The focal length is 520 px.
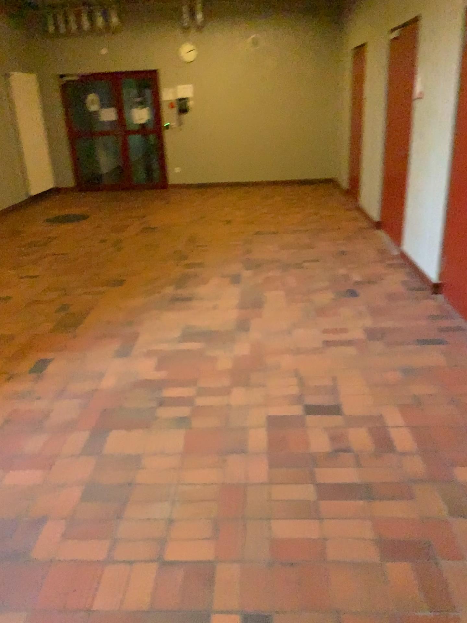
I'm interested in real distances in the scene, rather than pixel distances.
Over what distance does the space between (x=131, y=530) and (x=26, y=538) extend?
407 millimetres

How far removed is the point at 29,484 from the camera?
2.30m

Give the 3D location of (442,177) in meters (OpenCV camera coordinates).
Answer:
(1.61, -0.98, 3.97)

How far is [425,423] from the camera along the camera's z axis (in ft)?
8.52

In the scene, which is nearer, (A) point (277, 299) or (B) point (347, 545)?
(B) point (347, 545)

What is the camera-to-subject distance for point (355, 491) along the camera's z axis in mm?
2172

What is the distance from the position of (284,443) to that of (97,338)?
5.76 feet

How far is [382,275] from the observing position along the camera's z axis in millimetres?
4812

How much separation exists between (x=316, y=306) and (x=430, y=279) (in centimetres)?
104

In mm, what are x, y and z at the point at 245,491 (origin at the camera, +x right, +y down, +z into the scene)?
(56, 797, 2209)

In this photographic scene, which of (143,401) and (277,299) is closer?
(143,401)

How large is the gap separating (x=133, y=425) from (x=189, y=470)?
0.47 meters

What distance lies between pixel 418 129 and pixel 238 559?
385cm

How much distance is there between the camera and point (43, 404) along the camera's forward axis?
9.59ft

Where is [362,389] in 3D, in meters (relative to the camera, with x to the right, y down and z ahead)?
(0.74, 0.48, 2.93)

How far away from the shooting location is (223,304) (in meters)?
4.25

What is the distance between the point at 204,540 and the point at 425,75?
398cm

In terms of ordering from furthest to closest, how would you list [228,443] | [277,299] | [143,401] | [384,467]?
[277,299], [143,401], [228,443], [384,467]

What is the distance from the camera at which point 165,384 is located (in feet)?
10.1

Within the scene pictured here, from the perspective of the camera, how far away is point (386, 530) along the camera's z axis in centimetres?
197

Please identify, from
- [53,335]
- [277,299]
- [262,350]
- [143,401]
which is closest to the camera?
[143,401]

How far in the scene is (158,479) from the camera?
2.30m

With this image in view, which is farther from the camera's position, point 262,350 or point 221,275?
point 221,275
